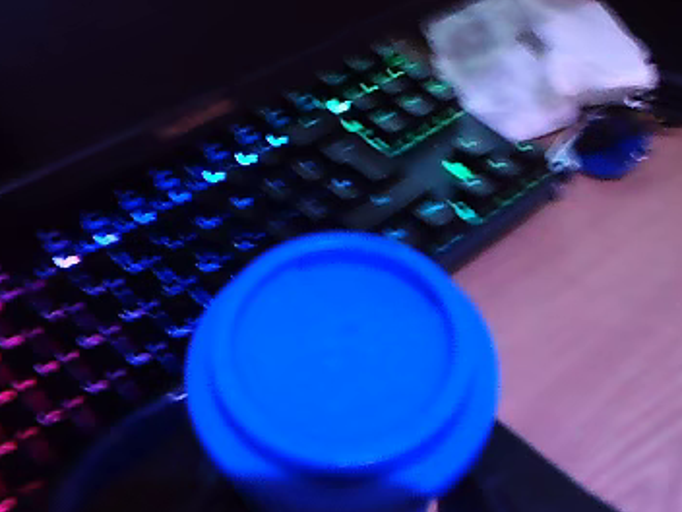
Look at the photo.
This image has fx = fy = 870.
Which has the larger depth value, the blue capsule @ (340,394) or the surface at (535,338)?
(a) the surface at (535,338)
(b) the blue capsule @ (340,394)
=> a
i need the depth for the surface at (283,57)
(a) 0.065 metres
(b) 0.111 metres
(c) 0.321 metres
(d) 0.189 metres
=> c
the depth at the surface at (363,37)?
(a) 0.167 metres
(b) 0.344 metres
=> b
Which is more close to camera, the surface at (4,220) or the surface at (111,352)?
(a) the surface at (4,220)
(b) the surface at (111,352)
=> a
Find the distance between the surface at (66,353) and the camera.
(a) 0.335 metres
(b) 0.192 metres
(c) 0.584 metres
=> a
